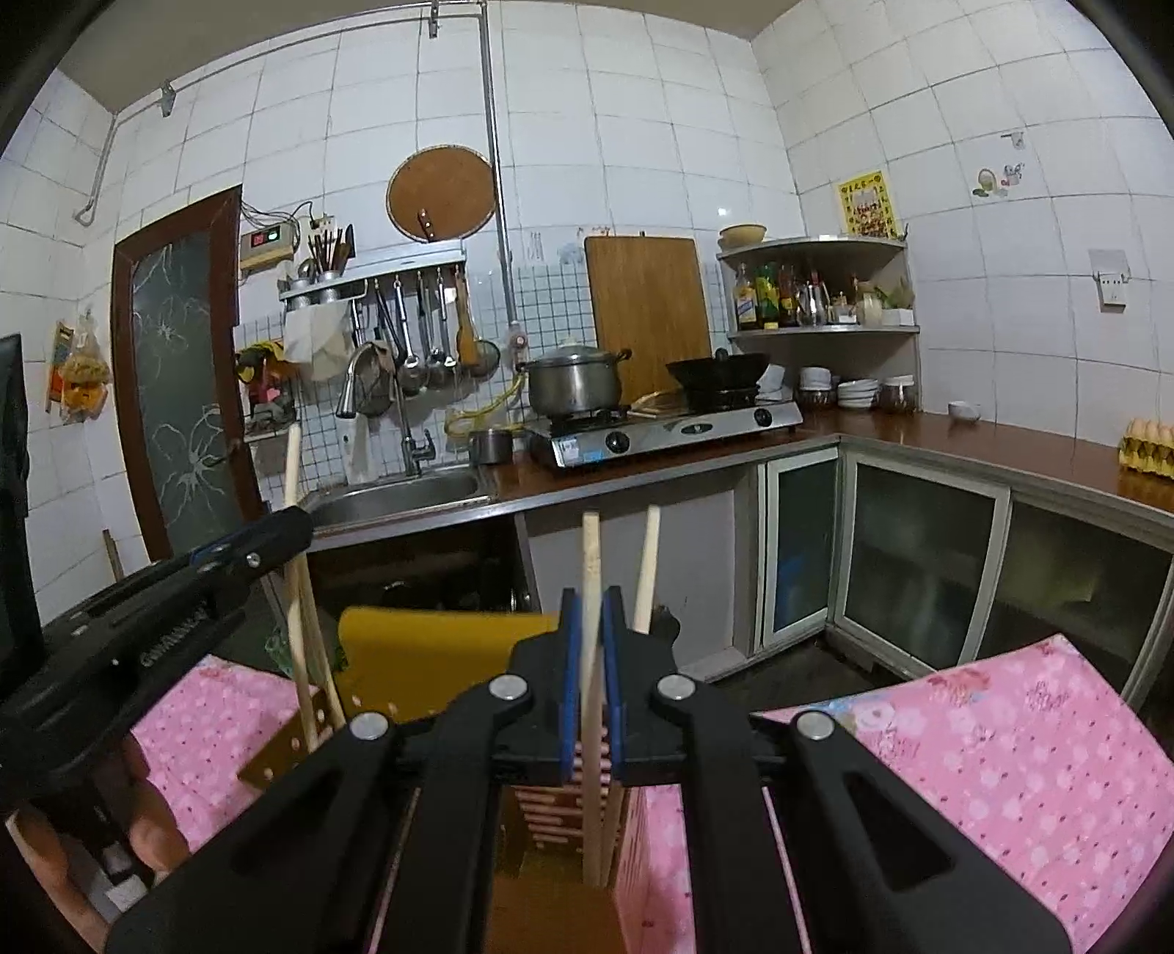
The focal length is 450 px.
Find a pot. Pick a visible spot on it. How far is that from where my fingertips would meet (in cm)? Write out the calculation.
Where the fingertips would meet: pixel (592, 606), depth ~ 12.9 cm
Pot: pixel (572, 379), depth ~ 110.0 cm
Forward = object depth - fingertip depth = 110.0 - 12.9 = 97.1 cm
Right of the fingertips ~ -4.0 cm
Down from the fingertips ~ -29.0 cm
Total distance = sqrt(forward**2 + right**2 + down**2) = sqrt(97.1**2 + (-4.0)**2 + (-29.0)**2) = 101.4 cm
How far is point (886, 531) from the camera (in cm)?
105.6
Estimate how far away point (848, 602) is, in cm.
122.2
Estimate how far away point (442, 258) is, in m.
1.193
